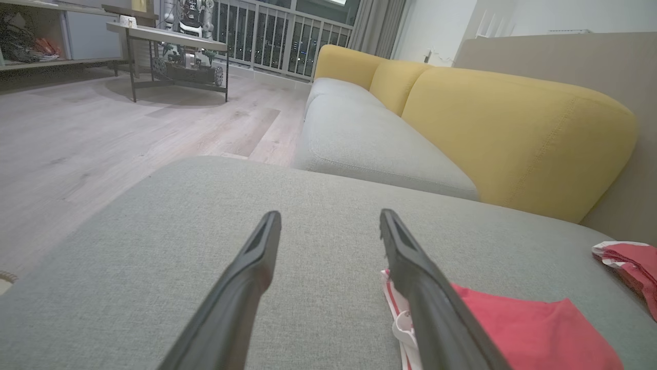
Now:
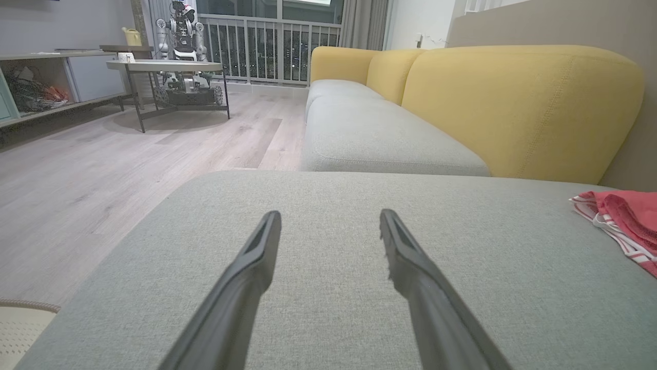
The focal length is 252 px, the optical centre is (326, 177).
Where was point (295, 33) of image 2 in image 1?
[306, 26]
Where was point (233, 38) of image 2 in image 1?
[243, 21]
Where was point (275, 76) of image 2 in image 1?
[279, 66]
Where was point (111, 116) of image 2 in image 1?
[102, 79]
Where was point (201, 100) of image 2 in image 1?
[200, 78]
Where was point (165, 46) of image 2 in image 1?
[171, 17]
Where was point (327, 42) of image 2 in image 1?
[337, 41]
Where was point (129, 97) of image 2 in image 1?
[125, 63]
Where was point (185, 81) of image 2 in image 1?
[186, 56]
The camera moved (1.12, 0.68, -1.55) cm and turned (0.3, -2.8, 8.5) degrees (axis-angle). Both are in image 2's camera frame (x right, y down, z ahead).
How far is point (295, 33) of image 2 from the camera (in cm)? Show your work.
In image 1: (306, 26)
Lens distortion: small
Without the rotation = (306, 26) rotated by (-0.3, 2.8, -8.5) degrees = (297, 32)
Disparity in x = 297 - 295 = 2 px, too small to triangulate
Estimated depth: about 332.6 cm
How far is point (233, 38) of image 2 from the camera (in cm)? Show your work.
In image 1: (243, 21)
Lens distortion: small
Without the rotation = (243, 21) rotated by (-0.3, 2.8, -8.5) degrees = (235, 38)
Disparity in x = 235 - 233 = 2 px, too small to triangulate
Estimated depth: about 328.6 cm
